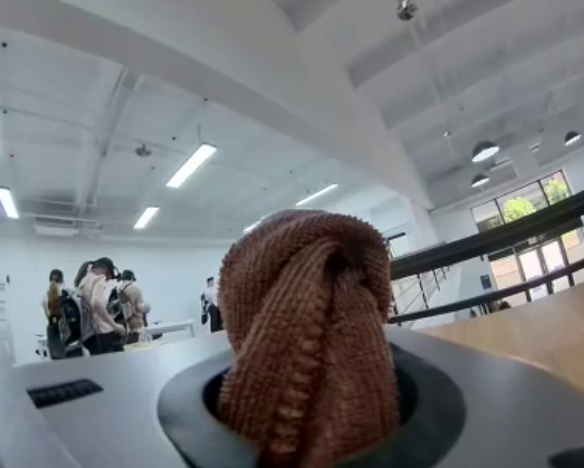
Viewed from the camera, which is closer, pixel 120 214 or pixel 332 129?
pixel 332 129

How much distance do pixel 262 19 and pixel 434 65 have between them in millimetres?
3088

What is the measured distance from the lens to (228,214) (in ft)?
23.95

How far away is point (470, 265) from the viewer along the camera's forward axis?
622.2 cm

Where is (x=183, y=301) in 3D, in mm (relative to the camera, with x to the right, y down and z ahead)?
(-3157, 2004, 6596)

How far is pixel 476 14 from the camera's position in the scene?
1808 mm

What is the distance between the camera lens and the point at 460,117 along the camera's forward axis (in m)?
4.25

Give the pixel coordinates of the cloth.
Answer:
(309, 313)

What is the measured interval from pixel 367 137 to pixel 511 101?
4.16 meters

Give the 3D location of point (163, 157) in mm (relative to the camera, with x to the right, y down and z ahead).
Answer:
(-2508, -1412, 4107)

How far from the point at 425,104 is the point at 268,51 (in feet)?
12.63

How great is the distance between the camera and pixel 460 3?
1.77 m

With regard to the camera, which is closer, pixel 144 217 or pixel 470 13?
pixel 470 13

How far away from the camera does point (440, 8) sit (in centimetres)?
186.7

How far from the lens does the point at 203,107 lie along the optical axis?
3.16 m

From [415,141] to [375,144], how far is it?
271.1cm

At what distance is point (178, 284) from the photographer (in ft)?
21.78
